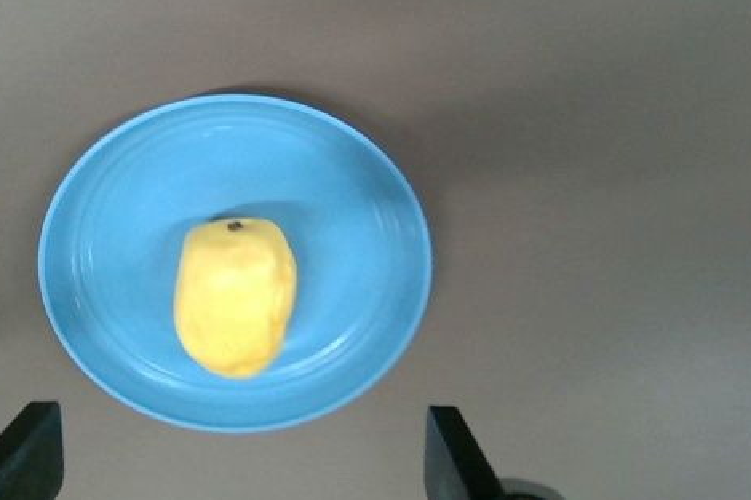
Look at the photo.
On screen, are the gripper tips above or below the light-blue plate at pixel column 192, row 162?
below
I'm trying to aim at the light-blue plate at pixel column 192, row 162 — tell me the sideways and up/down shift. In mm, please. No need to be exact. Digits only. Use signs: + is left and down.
(37, -58)
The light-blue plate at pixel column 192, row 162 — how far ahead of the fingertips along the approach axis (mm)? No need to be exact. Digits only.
155
